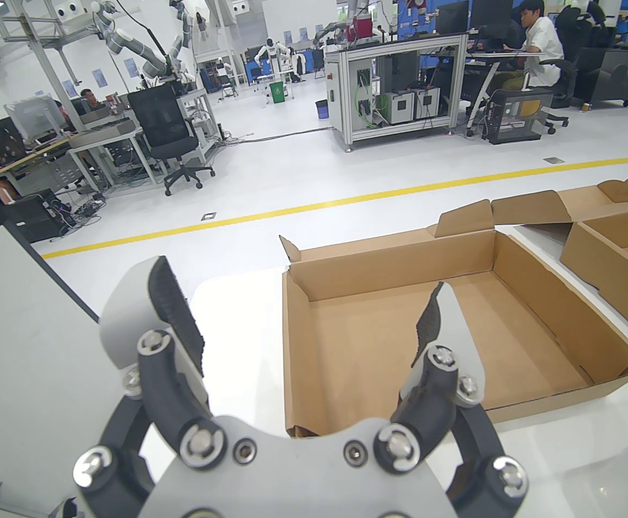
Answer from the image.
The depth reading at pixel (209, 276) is 5.5 feet.
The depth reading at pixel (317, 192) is 7.9 feet.
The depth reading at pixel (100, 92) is 12.1 feet.
